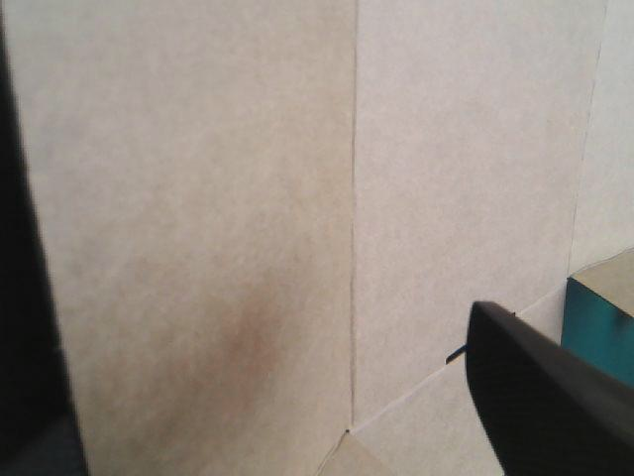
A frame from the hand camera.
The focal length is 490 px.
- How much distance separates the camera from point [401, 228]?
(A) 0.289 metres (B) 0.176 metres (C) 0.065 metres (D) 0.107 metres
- B
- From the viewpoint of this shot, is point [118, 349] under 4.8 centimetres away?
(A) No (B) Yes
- A
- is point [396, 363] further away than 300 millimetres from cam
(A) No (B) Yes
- A
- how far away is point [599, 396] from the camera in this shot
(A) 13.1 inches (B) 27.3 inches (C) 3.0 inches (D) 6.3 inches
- C
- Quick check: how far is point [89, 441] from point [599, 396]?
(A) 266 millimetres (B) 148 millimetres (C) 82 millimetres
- C
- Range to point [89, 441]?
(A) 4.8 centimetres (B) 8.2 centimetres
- B
